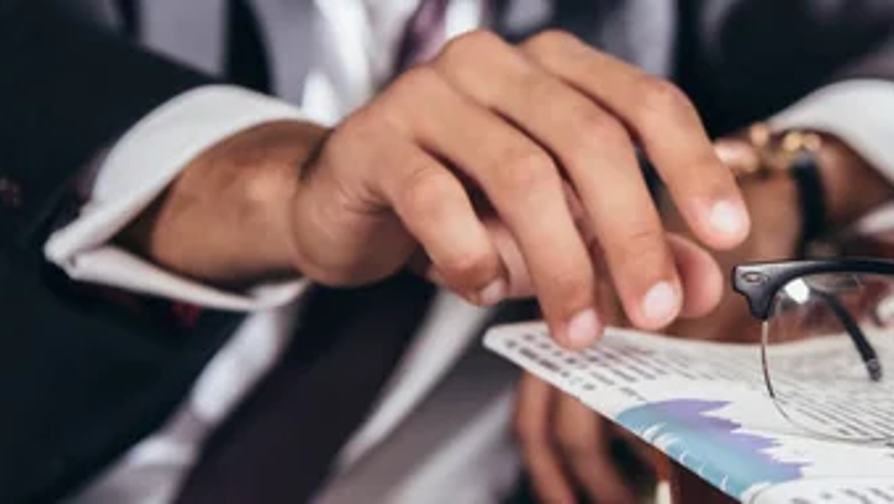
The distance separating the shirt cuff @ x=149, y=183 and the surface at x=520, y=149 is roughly 5.9 inches.
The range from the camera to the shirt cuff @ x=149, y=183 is 28.6 inches.
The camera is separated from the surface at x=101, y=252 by 29.1 inches.
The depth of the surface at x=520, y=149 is 24.9 inches.
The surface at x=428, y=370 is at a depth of 30.1 inches.
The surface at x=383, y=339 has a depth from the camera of 30.9 inches.
